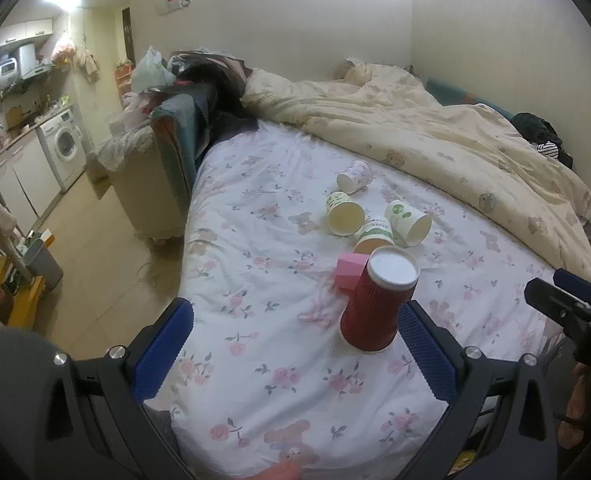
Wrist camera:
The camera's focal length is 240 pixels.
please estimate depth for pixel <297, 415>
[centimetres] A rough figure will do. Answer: 22 cm
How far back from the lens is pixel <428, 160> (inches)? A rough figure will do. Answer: 21 in
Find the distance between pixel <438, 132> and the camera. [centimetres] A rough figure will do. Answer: 70 cm
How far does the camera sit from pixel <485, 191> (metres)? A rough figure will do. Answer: 0.45 m
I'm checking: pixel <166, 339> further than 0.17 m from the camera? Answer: no
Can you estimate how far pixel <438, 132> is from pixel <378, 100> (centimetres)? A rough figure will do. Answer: 44 cm
